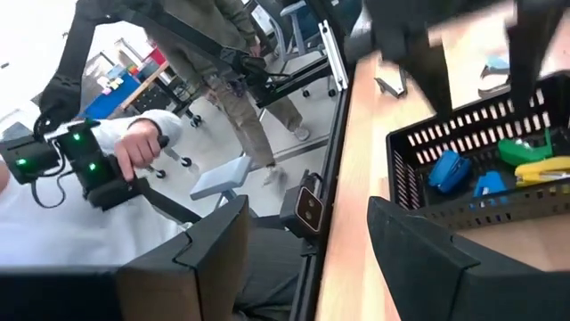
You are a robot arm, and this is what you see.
<question>check: width of the staple remover near <450, 170> < 0.56 inches? Answer yes or no.</question>
<answer>no</answer>
<question>What's the length of the vector from the black basket near <484, 123> to the staple remover near <450, 170>?</question>
<answer>2.2 inches</answer>
<question>What is the real-world size of the staple remover near <450, 170> at its longest?</question>
<answer>1.5 inches</answer>
